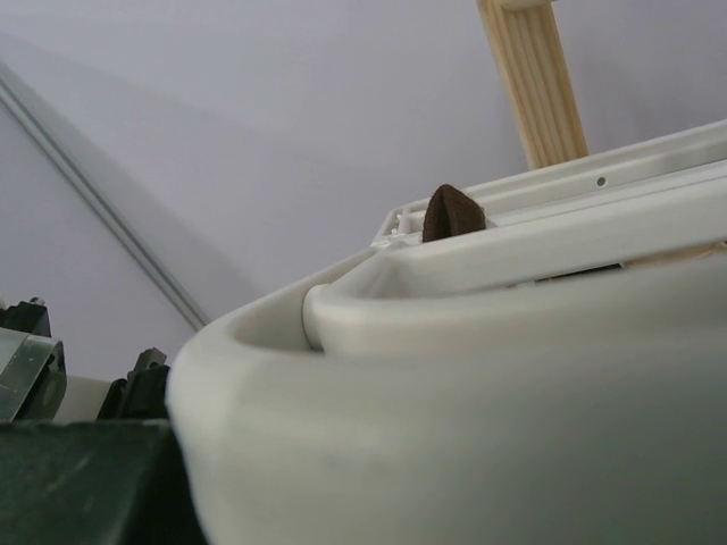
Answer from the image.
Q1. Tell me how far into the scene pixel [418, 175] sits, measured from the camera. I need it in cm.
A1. 54.1

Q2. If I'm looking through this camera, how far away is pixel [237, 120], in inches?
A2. 23.3

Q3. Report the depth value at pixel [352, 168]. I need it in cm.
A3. 57.1

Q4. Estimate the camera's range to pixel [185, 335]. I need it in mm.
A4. 944

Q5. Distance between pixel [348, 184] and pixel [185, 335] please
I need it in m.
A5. 0.561

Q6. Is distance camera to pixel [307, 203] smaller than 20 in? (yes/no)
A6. no

